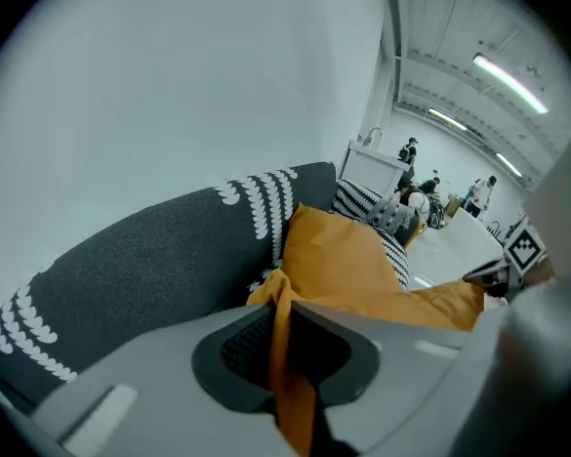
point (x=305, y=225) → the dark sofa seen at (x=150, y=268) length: 41.6 cm
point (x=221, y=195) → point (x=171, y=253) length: 16.0 cm
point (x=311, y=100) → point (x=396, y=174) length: 95.5 cm
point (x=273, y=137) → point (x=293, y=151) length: 13.6 cm
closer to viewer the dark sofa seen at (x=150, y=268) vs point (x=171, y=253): The dark sofa seen at (x=150, y=268)
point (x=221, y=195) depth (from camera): 31.4 cm
